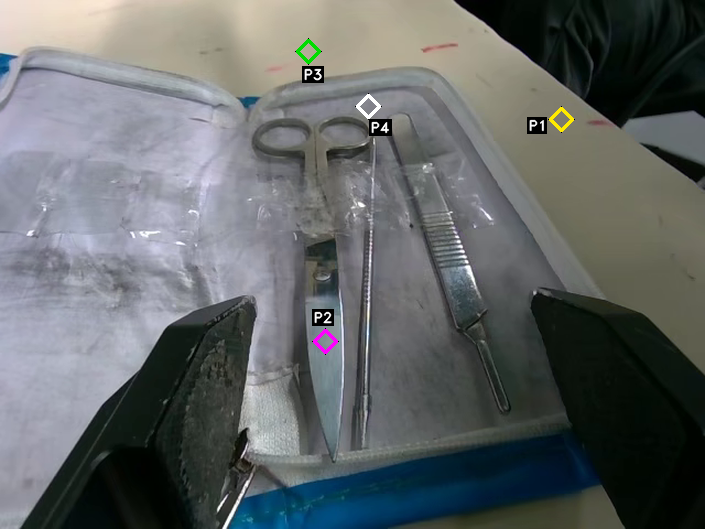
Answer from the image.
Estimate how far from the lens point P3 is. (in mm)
Somewhere near 235 mm.
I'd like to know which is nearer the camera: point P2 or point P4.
Going with point P2.
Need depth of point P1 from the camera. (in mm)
176 mm.
